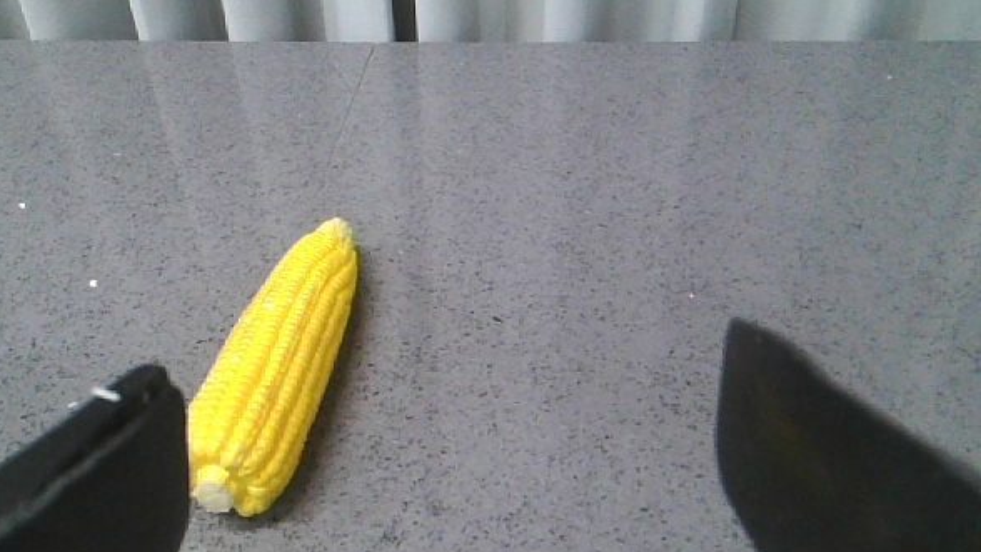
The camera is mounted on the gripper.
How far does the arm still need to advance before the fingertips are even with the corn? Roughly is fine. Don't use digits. Eighteen centimetres
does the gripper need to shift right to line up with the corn No
